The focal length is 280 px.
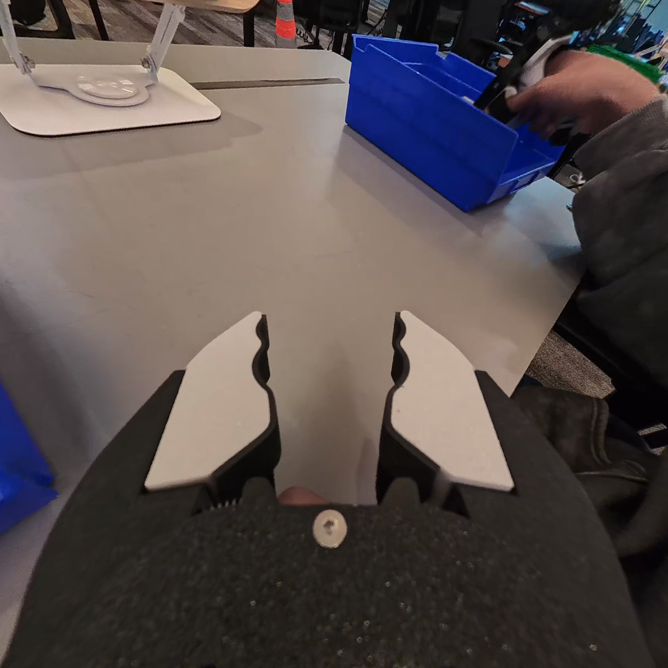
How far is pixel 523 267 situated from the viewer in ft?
1.146

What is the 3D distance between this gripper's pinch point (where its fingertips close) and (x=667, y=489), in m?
0.279

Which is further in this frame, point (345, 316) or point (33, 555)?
point (345, 316)

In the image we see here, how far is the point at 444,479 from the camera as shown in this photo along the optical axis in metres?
0.061

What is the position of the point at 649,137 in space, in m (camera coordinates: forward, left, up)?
(0.282, -0.317, 0.197)

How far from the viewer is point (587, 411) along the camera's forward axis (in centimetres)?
31.0

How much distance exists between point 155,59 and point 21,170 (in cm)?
24.6

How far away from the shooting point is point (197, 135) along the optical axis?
13.86 inches

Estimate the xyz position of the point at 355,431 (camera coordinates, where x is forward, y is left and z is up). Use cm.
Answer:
(19.0, -1.4, -6.6)

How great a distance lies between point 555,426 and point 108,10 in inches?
168.30

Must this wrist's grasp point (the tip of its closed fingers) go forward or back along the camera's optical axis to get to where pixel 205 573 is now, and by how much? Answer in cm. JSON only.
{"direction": "back", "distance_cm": 9.9}

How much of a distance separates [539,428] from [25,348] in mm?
432

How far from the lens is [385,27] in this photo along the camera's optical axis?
9.496 feet

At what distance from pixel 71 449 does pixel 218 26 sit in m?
4.342

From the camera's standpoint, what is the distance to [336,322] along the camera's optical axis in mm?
238

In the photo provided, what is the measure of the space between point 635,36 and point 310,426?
5.929 metres

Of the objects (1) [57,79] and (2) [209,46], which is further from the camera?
(2) [209,46]

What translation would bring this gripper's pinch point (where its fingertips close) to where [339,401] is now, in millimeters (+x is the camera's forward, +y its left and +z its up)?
(56, -5, -58)

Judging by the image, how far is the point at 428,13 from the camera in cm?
257.6

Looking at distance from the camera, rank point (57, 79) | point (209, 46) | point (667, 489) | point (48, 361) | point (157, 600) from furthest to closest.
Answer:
1. point (209, 46)
2. point (57, 79)
3. point (667, 489)
4. point (48, 361)
5. point (157, 600)

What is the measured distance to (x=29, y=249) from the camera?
0.211 m

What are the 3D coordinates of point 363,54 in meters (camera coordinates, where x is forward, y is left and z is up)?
(0.388, -0.041, 0.387)

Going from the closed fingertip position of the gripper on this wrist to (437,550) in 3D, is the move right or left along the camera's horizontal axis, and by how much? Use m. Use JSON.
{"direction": "right", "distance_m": 0.018}

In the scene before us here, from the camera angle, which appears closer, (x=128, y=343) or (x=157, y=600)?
(x=157, y=600)

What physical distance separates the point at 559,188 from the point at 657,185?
30.8 centimetres

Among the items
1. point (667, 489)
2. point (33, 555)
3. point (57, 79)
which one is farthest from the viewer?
point (57, 79)

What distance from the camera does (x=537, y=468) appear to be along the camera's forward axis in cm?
6.2
